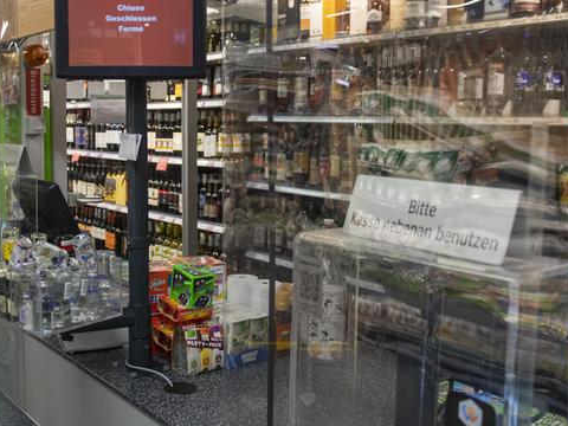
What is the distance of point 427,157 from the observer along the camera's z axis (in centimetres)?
121

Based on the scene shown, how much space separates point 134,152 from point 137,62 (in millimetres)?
307

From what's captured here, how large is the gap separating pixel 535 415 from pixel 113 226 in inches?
260

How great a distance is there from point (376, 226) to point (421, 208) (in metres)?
0.10

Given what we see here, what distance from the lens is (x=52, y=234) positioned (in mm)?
2864

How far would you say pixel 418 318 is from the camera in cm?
121

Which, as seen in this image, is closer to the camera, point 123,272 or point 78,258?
point 78,258

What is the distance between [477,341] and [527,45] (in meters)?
0.63

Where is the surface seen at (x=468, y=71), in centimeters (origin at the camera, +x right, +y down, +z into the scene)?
(35, -27, 132)

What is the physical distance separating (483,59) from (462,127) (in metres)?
0.25

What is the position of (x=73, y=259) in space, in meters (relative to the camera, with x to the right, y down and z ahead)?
(-0.77, 0.17, 2.57)

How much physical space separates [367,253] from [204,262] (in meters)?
1.51

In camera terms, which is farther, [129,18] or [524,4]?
[524,4]

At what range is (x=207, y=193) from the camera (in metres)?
5.85

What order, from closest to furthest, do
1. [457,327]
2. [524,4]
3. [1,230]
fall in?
[457,327] → [524,4] → [1,230]

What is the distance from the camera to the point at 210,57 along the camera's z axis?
5460 mm

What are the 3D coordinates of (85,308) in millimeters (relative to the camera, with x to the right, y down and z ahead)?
(-699, 336, 2463)

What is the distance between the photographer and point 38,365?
295 cm

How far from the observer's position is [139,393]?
2249 mm

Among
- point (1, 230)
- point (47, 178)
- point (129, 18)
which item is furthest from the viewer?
point (47, 178)

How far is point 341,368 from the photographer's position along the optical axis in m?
1.39

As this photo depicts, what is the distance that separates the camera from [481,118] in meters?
1.18

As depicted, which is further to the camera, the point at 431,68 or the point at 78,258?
the point at 78,258
